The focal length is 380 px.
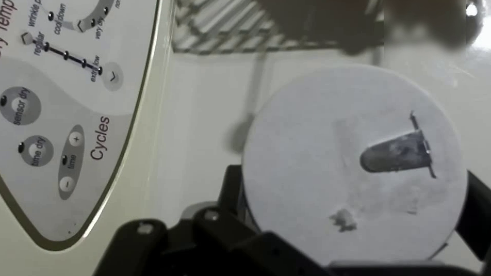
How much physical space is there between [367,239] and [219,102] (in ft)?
0.722

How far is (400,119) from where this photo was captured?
14.6 cm

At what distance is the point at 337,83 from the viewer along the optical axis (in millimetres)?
154

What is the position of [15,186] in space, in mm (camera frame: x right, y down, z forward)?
(-138, 29, 239)

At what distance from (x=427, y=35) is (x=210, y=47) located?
0.639 ft

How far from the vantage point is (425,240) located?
13.2 centimetres

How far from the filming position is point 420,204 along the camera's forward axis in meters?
0.136

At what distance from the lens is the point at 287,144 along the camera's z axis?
0.151m

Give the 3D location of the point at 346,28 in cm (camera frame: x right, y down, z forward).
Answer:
(9.1, -9.9, 33.6)

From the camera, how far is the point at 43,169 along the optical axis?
0.252m

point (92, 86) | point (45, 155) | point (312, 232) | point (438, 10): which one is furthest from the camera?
point (438, 10)

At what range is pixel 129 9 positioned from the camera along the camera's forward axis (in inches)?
12.09

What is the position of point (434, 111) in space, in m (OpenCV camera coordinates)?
(0.074, -0.010, 0.144)

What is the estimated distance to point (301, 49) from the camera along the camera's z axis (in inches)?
13.25

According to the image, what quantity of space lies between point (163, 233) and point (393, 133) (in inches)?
3.66

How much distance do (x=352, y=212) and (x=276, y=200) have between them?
0.029m

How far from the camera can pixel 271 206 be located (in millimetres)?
145

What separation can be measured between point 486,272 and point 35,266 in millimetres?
252

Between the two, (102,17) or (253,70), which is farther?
(253,70)

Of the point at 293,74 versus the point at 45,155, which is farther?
the point at 293,74

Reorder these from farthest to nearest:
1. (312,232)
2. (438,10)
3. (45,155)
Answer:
(438,10) → (45,155) → (312,232)

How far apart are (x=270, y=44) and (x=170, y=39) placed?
0.299 ft

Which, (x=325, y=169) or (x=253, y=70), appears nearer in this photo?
(x=325, y=169)
